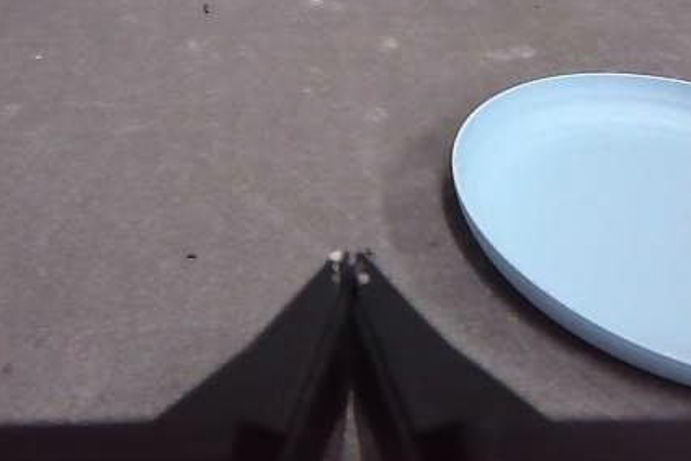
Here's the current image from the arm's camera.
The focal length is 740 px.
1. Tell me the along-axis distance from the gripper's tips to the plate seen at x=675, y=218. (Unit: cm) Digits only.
18.3
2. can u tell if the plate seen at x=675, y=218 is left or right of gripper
right
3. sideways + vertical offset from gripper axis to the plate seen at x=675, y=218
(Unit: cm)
14.6 to the right and 8.3 down
